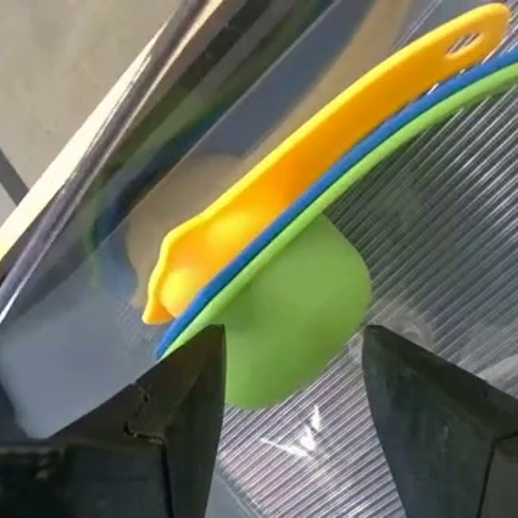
End effector frame, image vertical: up or down toward the yellow handle?
=> up
how much to nudge the hand left or right for the yellow handle
Use cm. Positive means right.
=> -2.1
How much further along its pointing direction must the tool tip go to reach the level of the yellow handle? Use cm.
=> 1.8
